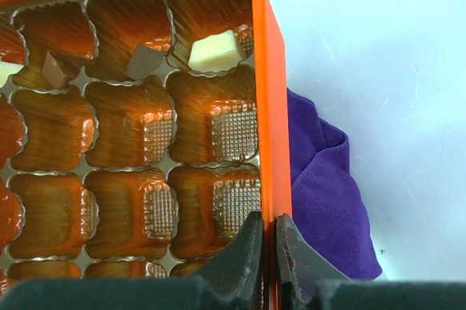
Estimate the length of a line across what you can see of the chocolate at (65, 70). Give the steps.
Real size: about 1.9 cm
Edge pixels: (61, 88), (69, 54)
Apparent size = sqrt((69 - 61)^2 + (88 - 54)^2) = 35 px
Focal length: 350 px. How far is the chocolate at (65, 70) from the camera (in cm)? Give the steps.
Distance from the camera = focal length * real size / apparent size = 350 * 1.9 / 35 = 19.0 cm
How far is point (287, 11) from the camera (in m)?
0.379
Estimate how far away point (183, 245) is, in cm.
17.5
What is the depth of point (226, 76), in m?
0.170
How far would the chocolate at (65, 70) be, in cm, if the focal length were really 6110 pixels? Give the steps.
Distance from the camera = focal length * real size / apparent size = 6110 * 1.9 / 35 = 331.7 cm
